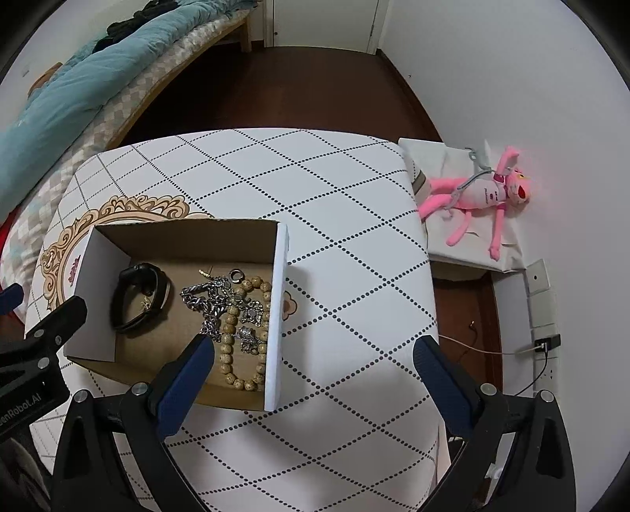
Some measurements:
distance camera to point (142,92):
407 mm
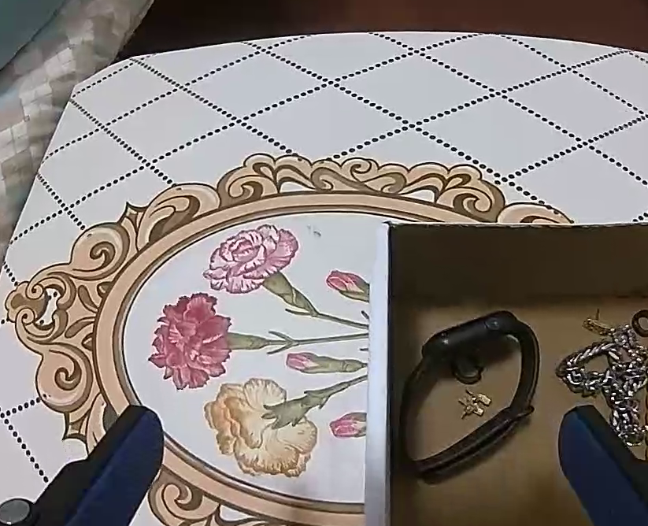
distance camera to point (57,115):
362 mm
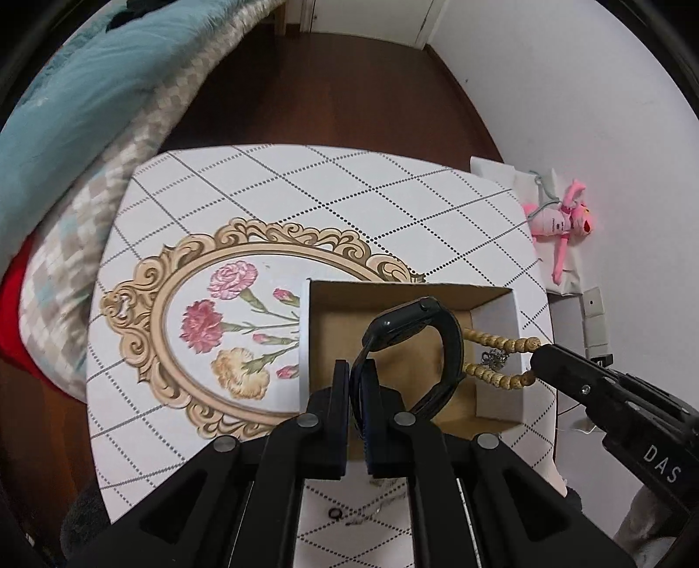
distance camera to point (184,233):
238 mm
